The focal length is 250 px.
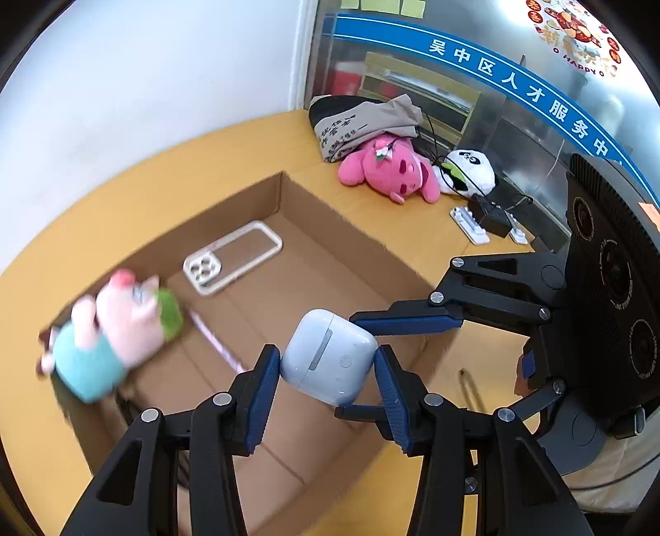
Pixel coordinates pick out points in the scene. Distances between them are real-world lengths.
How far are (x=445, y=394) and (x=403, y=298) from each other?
5.83 inches

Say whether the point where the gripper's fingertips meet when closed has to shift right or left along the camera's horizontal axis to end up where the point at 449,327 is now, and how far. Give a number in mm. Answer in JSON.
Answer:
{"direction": "right", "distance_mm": 63}

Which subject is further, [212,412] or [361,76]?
[361,76]

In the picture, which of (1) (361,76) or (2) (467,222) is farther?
(1) (361,76)

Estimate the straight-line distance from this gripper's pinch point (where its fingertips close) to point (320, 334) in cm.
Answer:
2.0

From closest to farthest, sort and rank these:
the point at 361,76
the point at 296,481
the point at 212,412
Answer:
the point at 212,412, the point at 296,481, the point at 361,76

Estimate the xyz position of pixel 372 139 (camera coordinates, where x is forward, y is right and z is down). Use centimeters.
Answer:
(53.9, 11.1, -35.1)

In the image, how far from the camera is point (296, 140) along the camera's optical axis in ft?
2.098

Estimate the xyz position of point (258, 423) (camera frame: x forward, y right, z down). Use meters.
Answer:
(0.074, -0.023, 0.047)

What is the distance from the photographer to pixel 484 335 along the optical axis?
0.358 m

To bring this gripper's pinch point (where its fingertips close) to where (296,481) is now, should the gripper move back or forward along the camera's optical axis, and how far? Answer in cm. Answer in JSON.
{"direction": "forward", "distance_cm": 8.2}

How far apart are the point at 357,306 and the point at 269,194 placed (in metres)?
0.227

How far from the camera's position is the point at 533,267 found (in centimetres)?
10.8

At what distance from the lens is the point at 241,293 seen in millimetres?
334

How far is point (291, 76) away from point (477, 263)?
3.165 ft

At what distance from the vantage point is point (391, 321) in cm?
12.3

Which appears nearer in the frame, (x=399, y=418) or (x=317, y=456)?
(x=399, y=418)

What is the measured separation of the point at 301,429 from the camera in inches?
9.77

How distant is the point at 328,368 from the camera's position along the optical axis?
109 millimetres

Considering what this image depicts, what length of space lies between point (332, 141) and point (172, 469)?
639 millimetres

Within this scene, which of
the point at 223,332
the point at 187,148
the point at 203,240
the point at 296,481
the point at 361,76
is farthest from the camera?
the point at 361,76

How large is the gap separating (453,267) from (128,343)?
30.0 cm

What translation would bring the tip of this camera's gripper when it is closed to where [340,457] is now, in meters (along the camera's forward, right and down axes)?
(0.099, 0.015, 0.154)

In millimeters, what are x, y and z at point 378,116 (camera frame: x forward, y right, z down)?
(497, 123, -396)

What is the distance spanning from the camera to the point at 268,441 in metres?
0.235

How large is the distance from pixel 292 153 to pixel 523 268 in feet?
2.004

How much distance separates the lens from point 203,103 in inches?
21.70
